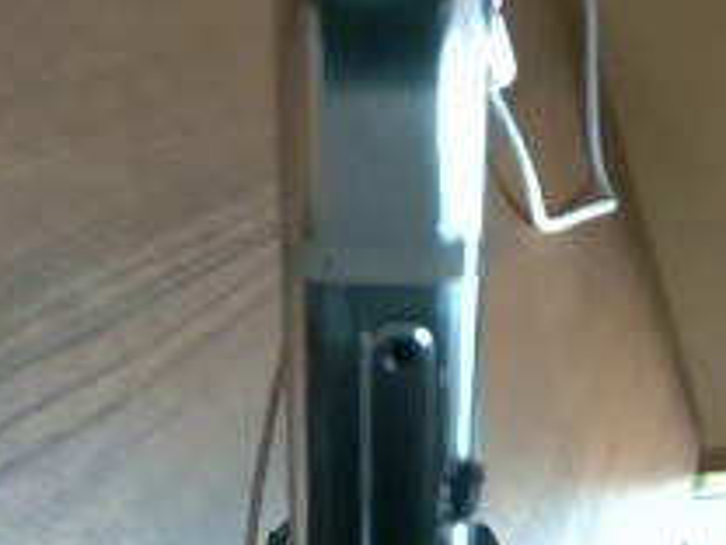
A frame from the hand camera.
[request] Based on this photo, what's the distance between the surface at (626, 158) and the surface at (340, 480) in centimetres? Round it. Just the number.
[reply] 95
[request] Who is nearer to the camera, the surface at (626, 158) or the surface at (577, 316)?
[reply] surface at (577, 316)
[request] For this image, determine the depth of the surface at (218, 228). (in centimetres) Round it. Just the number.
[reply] 38
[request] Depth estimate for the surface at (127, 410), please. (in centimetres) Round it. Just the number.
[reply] 32
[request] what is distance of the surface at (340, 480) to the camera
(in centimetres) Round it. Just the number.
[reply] 7
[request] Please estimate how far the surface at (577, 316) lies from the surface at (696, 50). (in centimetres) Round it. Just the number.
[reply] 31
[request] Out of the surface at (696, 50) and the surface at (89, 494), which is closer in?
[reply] surface at (89, 494)
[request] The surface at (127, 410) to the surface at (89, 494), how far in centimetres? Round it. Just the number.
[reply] 3
